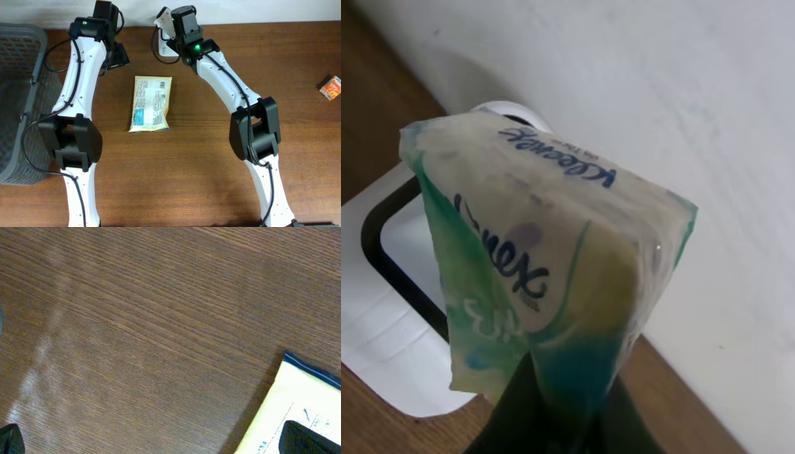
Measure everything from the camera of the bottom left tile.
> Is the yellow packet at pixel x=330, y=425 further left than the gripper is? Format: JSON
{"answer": false}
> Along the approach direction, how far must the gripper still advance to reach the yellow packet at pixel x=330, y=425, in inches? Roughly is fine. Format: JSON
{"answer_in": 3}
